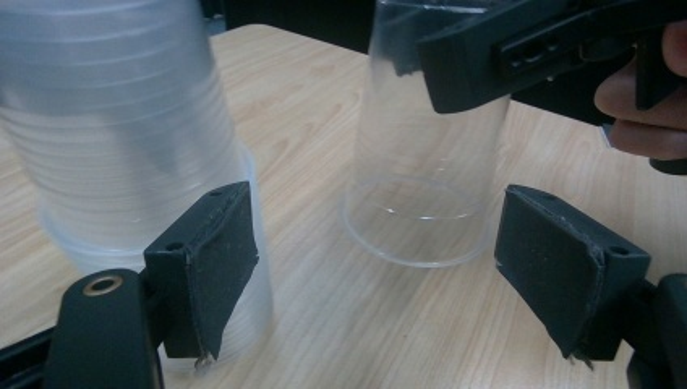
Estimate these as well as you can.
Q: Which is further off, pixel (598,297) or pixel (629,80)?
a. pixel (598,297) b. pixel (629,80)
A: b. pixel (629,80)
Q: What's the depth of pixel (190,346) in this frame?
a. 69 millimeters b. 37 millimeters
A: a. 69 millimeters
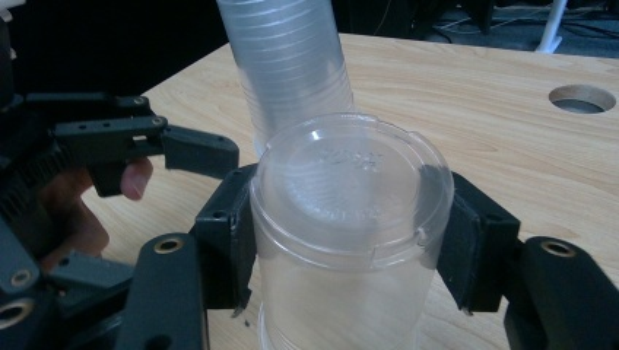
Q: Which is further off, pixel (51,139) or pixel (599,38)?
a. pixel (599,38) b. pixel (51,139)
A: a. pixel (599,38)
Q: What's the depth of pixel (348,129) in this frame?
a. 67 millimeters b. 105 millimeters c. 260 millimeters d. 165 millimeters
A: b. 105 millimeters
